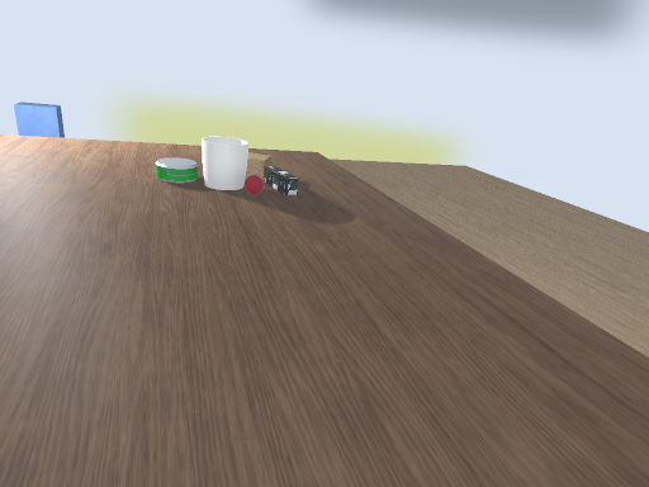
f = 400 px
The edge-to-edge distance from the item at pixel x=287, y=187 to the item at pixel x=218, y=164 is 2.1 inches.
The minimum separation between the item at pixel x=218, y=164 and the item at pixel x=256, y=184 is 0.7 inches.
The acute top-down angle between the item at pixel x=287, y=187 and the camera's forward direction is 35 degrees.
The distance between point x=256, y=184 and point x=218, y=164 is 3.3 inches.
